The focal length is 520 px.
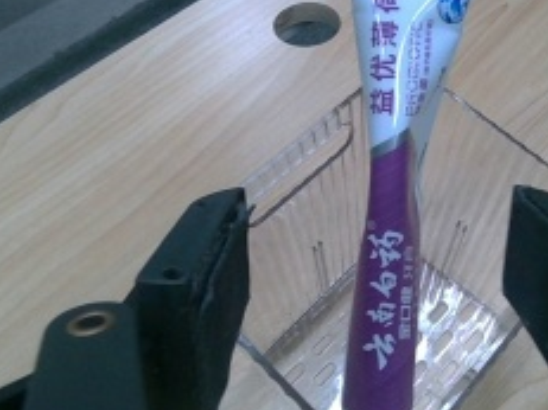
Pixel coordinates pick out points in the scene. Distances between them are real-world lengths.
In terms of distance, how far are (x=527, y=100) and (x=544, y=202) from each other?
25.8cm

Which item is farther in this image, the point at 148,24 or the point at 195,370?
the point at 148,24

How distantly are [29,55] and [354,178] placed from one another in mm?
1351

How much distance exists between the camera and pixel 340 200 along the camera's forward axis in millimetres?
208

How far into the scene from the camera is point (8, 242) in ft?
0.997

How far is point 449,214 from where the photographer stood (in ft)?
0.717

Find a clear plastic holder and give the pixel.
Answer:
[468, 340]

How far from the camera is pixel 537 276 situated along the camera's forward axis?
85 mm

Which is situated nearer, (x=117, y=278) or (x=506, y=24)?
(x=117, y=278)

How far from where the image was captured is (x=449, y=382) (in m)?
0.228

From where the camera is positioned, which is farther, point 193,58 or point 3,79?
point 3,79

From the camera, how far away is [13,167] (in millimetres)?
333

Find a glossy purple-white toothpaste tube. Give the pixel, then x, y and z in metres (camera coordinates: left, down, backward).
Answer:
[392,233], at (-0.039, 0.009, -0.165)

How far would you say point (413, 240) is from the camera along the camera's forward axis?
17.1 cm

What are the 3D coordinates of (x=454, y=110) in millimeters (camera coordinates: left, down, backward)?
(-63, -33, -174)

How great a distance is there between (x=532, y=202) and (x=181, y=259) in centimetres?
6.2

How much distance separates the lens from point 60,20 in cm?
140.3

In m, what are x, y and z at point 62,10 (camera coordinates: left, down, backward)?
(0.561, -0.522, -1.427)
